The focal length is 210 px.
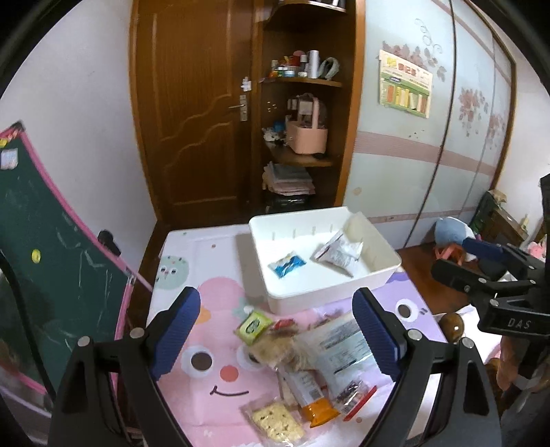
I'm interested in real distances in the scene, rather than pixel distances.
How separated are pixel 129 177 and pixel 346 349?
1.484 metres

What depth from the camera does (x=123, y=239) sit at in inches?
41.06

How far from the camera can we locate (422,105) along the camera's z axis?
792 mm

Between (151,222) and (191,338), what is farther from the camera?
(151,222)

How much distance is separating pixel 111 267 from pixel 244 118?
4.058ft

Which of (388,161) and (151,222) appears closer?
(388,161)

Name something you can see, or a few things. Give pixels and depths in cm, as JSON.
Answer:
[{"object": "round pale biscuit pack", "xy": [275, 350], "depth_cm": 30.3}, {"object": "white bin", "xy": [343, 292], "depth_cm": 41.7}, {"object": "cartoon-printed table", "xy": [206, 388], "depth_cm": 28.6}, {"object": "small blue packet", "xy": [286, 266], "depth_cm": 49.8}, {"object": "silvery pouch", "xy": [338, 252], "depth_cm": 49.3}, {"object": "green sachet", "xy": [253, 325], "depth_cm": 38.1}]

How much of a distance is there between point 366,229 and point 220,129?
122.9cm

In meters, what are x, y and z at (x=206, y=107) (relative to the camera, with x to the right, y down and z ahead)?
(-0.456, -0.853, 1.202)

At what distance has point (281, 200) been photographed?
4.340ft

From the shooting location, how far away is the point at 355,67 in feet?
2.129

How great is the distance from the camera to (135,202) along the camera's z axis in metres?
1.233

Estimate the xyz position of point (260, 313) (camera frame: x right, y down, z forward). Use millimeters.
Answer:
(-28, 160, 404)

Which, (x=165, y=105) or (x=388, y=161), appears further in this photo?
(x=165, y=105)

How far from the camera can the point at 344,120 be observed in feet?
2.778

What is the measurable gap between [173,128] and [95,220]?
2.770 feet

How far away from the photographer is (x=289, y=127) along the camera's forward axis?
111.2cm

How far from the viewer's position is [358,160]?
975 millimetres
